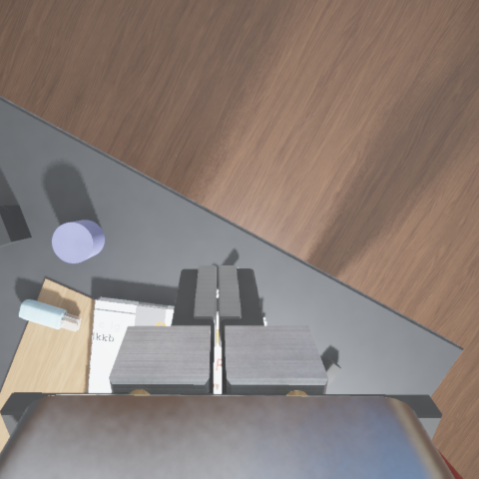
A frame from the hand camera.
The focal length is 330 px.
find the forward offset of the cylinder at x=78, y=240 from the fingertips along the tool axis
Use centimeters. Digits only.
12.4
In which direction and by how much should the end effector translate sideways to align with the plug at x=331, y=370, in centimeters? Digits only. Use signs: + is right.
10.5
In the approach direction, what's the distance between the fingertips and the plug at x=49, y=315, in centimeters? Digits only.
11.7
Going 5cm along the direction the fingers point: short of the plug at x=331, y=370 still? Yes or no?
yes
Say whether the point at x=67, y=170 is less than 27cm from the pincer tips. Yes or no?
yes
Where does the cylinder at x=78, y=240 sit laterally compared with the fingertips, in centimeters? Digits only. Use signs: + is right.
-11.2
